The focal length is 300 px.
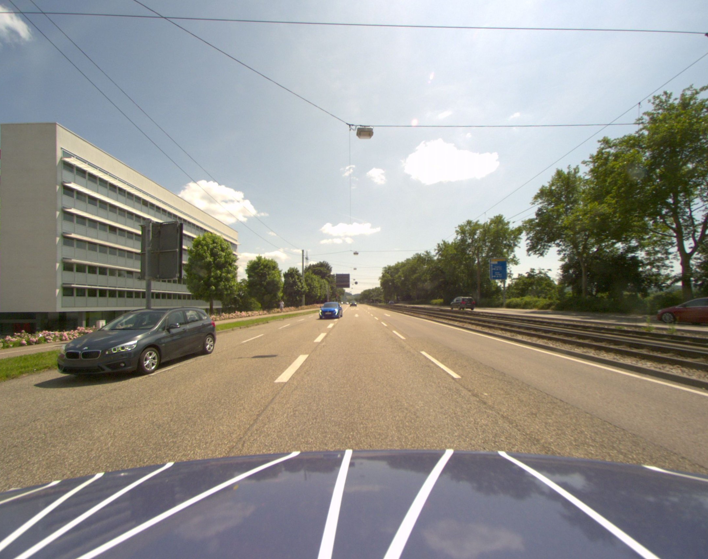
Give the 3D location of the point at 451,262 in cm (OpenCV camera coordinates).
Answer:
(1872, -305, 5809)

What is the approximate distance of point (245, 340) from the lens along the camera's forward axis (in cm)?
1348

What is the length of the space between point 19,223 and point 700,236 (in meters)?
71.9

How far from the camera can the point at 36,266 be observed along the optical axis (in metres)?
38.5

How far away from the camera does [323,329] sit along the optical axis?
1711cm

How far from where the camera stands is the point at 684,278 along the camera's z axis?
22.4 meters

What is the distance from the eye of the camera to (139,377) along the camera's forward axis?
6.54m

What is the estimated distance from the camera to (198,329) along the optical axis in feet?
29.3

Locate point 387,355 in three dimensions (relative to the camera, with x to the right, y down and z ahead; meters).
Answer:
(1.01, 2.30, 8.85)

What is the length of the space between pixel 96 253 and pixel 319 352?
169ft

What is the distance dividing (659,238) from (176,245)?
38.4 m

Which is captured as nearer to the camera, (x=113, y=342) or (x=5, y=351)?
(x=113, y=342)

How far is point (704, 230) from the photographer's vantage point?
23.0 m

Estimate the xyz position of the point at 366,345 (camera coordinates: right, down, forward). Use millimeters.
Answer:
(469, 2462, 10838)

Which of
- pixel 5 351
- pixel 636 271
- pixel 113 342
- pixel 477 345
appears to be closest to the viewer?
pixel 113 342

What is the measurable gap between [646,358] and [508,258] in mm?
54471

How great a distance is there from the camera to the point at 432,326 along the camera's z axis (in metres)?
17.4

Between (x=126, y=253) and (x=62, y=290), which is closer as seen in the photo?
(x=62, y=290)

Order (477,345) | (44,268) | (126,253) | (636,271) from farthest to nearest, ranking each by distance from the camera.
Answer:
1. (126,253)
2. (44,268)
3. (636,271)
4. (477,345)

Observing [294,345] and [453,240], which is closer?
[294,345]

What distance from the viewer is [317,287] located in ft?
209

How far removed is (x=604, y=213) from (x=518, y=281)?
30.9 m

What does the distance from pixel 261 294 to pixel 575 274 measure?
39183mm
